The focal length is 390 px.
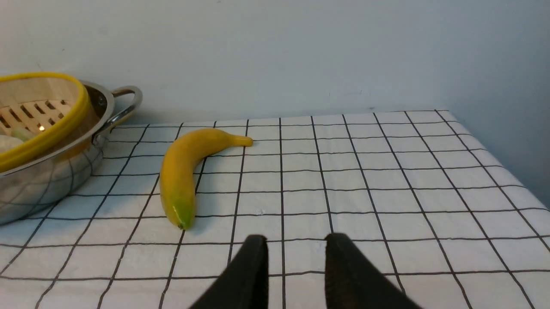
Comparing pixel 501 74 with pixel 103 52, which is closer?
pixel 103 52

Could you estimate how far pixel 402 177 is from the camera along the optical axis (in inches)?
17.77

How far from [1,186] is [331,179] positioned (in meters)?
0.33

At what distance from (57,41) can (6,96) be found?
0.10 meters

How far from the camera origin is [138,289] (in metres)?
0.32

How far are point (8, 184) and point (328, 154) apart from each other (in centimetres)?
34.1

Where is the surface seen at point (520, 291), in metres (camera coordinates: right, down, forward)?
(0.190, 0.104, 0.314)

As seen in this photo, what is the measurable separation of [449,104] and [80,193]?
52.0 cm

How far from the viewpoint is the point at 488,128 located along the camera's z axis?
0.63 metres

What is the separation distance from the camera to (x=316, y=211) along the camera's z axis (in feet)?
1.32

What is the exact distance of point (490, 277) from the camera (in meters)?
0.33

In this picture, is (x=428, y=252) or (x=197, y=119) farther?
(x=197, y=119)

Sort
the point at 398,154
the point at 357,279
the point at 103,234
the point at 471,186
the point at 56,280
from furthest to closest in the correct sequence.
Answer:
the point at 398,154 → the point at 471,186 → the point at 103,234 → the point at 56,280 → the point at 357,279

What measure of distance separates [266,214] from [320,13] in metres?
0.28

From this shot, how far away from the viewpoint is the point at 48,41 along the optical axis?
0.51 m

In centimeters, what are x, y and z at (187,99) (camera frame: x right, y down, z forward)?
(-14.0, -9.0, 56.9)

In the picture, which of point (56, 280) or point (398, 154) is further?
point (398, 154)

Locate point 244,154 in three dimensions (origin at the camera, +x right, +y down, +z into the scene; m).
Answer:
(-0.050, -0.009, 0.501)

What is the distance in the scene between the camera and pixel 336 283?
0.343 ft

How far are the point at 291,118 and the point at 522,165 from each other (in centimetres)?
41.2

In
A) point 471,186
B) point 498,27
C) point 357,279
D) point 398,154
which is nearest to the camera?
point 357,279

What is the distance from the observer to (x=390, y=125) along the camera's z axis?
1.835 feet

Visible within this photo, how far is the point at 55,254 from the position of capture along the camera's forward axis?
1.173 ft
